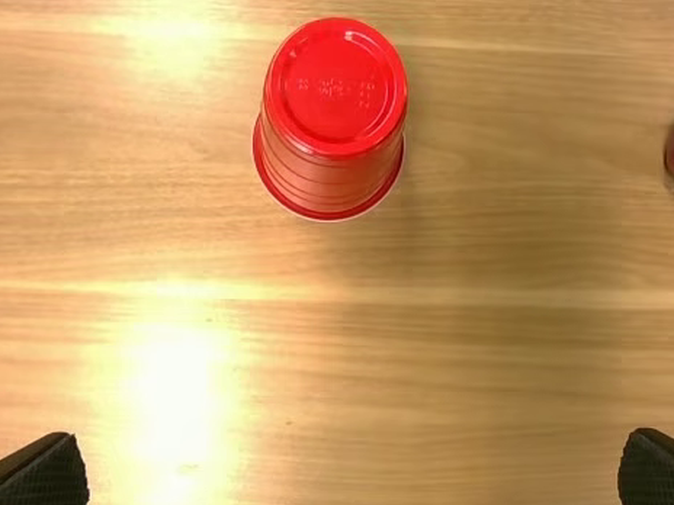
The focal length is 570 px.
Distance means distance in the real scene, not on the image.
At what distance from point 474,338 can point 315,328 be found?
0.333 ft

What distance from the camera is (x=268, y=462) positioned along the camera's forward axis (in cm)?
35.2

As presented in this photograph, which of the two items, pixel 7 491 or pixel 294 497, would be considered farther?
pixel 294 497

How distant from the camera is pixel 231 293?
0.35m

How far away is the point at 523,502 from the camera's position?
0.36 metres

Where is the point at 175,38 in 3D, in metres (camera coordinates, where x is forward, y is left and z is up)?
(0.359, 0.101, 0.133)

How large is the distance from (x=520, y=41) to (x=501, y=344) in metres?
0.20

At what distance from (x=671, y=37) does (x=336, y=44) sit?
261 millimetres

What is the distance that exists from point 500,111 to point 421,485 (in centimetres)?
24.6

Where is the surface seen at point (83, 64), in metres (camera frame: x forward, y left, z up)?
(0.356, 0.156, 0.116)

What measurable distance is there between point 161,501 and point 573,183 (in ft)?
1.09

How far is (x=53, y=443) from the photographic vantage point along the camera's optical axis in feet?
0.25

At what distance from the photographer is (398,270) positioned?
361 mm

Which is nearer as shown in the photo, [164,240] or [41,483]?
[41,483]

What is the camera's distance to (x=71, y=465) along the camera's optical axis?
77 millimetres

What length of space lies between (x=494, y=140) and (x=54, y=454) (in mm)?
340

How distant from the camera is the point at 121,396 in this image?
349 millimetres

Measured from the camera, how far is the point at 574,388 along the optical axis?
36.4 cm

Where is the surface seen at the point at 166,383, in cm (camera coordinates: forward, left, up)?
(35.1, 10.6, -8.2)

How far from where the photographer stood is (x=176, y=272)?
0.35 meters
